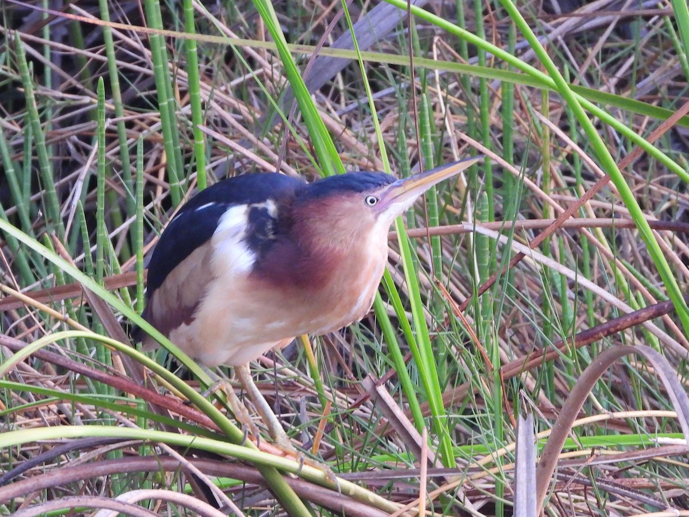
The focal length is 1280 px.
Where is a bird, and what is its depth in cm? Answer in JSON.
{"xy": [273, 264], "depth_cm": 58.3}
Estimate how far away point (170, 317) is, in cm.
64.8
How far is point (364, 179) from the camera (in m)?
0.57
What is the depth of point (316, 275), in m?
0.58
